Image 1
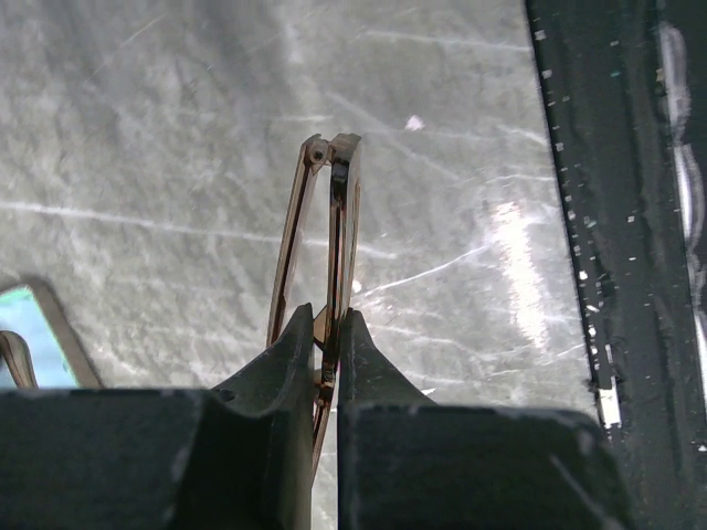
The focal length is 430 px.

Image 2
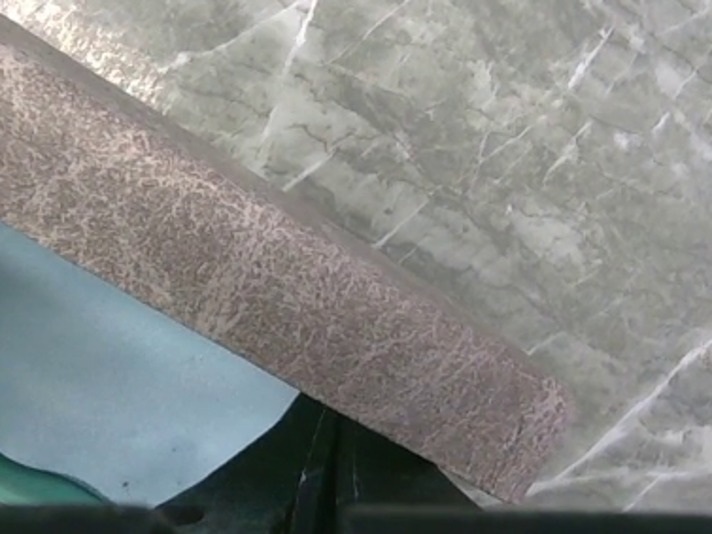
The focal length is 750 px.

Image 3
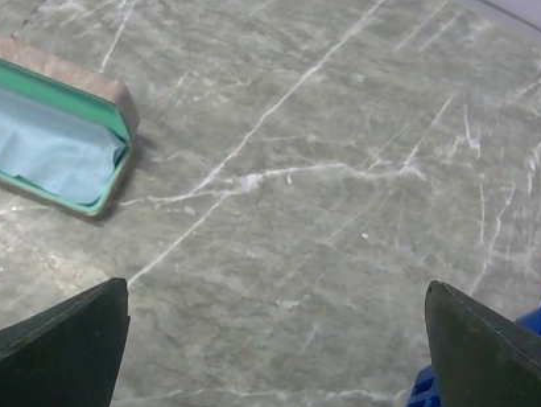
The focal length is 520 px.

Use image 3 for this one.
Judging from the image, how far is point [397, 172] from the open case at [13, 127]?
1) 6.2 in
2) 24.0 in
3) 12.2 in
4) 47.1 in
3
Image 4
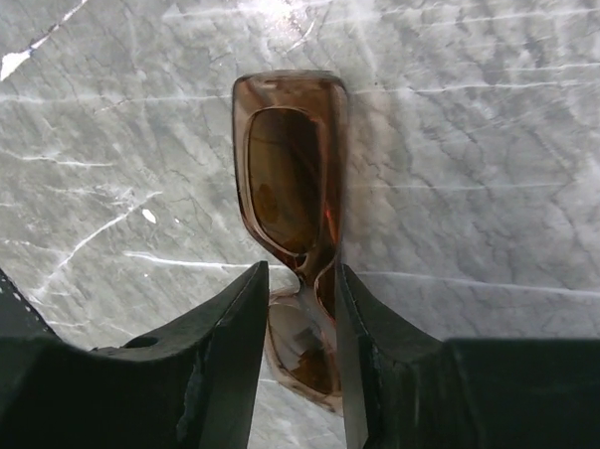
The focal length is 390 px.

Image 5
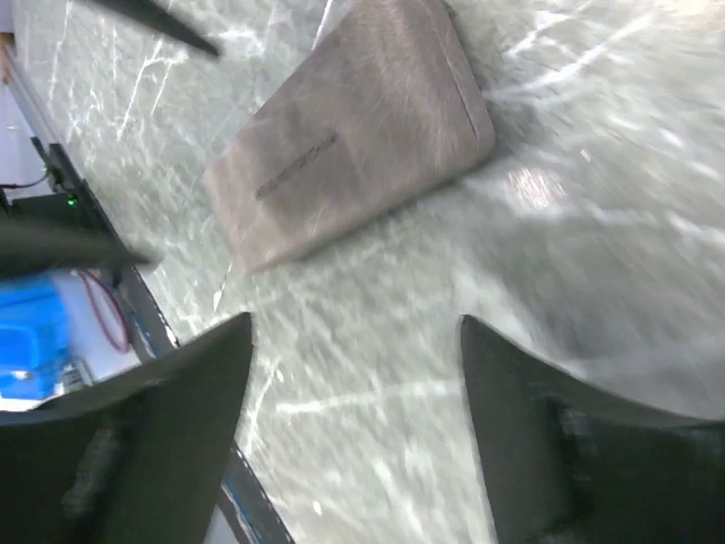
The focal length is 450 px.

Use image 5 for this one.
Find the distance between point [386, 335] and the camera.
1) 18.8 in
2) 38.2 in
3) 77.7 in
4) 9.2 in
4
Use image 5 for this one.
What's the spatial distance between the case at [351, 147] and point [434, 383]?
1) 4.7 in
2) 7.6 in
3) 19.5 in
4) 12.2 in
1
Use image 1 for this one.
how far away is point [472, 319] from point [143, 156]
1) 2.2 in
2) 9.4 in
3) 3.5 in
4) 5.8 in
2
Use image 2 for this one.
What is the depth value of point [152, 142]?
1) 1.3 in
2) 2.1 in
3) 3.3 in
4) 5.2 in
3
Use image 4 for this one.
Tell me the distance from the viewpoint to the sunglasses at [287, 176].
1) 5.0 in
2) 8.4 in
1
